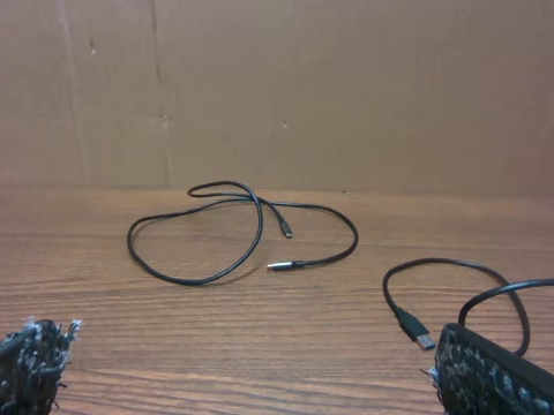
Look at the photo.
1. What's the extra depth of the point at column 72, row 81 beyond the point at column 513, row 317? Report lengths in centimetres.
About 18.8 cm
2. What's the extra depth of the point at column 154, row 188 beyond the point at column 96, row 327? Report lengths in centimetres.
About 29.0 cm
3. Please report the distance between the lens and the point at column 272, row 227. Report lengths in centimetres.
About 52.0 cm
